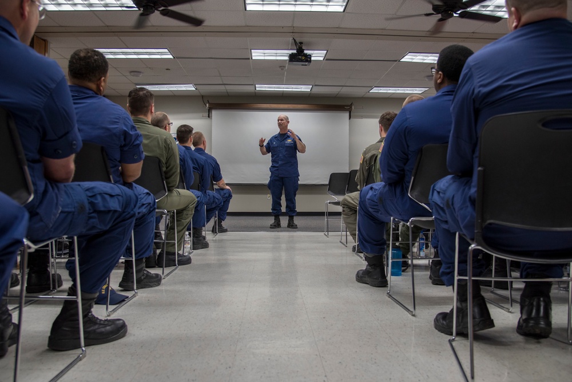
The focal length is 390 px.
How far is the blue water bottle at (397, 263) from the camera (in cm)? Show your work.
Opposite edges: (396, 247), (396, 276)
Physical size ~ 20.1 cm
Size in pixels = 276 - 247 = 29 px
Distance = focal length * physical size / size in pixels = 390 * 20.1 / 29 = 270.3 cm
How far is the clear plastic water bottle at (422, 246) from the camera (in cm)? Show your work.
Opposite edges: (421, 233), (421, 256)
Physical size ~ 22.1 cm
Size in pixels = 256 - 233 = 23 px
Distance = focal length * physical size / size in pixels = 390 * 22.1 / 23 = 374.7 cm
